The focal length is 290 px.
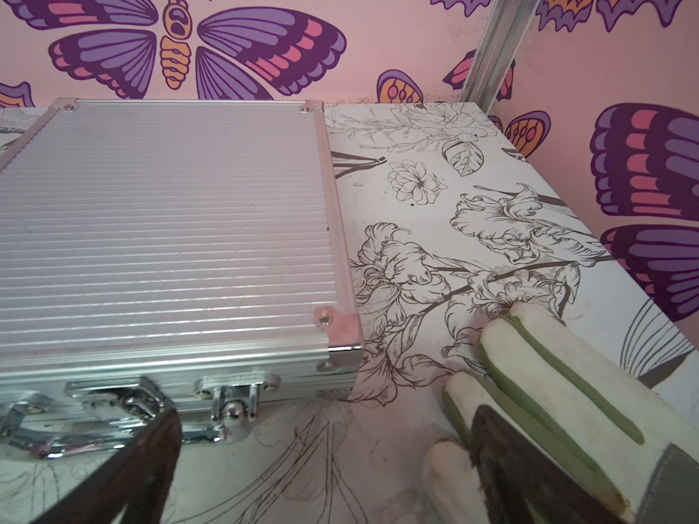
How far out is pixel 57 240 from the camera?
5.25 inches

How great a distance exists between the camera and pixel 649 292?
11.04 inches

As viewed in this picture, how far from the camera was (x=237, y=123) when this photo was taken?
0.700 ft

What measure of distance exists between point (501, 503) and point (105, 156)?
0.824 ft

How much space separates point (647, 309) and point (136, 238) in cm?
34.1

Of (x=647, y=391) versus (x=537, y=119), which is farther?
(x=537, y=119)

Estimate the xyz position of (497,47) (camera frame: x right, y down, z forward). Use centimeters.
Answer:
(19.2, -26.4, 40.1)

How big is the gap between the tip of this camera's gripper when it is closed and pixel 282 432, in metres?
0.074

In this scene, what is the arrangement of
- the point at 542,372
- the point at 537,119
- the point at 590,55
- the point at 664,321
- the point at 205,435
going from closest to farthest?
the point at 205,435
the point at 542,372
the point at 664,321
the point at 590,55
the point at 537,119

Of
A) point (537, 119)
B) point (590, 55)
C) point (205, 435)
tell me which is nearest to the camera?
point (205, 435)

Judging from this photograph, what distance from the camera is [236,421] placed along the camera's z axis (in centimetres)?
11.8

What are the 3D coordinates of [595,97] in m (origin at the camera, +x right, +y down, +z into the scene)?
(0.240, -0.151, 0.308)

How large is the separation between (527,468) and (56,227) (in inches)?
8.34

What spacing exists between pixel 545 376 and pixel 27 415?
25.2cm

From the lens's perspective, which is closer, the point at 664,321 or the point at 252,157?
the point at 252,157

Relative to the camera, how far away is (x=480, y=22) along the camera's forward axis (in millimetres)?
393

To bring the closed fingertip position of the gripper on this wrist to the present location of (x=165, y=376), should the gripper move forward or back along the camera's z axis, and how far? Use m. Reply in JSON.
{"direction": "forward", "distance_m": 0.018}

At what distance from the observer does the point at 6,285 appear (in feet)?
0.382

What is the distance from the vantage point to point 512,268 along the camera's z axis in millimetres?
244

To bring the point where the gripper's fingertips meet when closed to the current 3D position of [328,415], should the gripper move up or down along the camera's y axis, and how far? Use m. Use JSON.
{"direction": "down", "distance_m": 0.029}

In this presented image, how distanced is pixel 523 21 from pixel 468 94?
91 mm

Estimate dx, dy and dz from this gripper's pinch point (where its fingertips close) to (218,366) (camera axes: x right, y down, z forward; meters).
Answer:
(-0.045, -0.010, 0.018)

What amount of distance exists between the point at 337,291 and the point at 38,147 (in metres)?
0.216

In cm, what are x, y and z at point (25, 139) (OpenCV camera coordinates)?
(-21.4, -7.5, 17.5)

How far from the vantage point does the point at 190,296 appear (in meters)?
0.126

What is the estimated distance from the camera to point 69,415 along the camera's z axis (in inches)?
4.73

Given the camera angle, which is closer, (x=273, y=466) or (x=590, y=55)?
(x=273, y=466)
